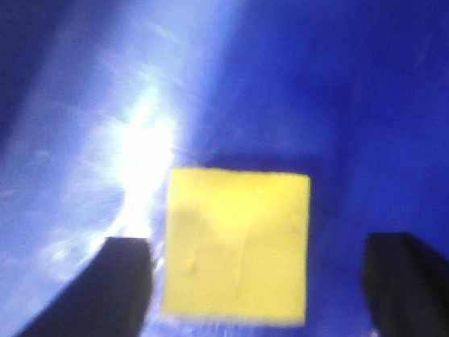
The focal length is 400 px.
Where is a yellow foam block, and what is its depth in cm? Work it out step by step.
Location: (237, 225)
Edges: (233, 320), (241, 172)
Size in pixels = √((241 − 233)² + (320 − 172)²) = 148 px
Real size ≈ 5.8 cm
Distance = focal length × real size / size in pixels = 400 × 5.8 / 148 = 15.7 cm
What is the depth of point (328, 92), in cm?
21.6
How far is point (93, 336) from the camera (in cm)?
7.4
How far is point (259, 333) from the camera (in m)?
0.192
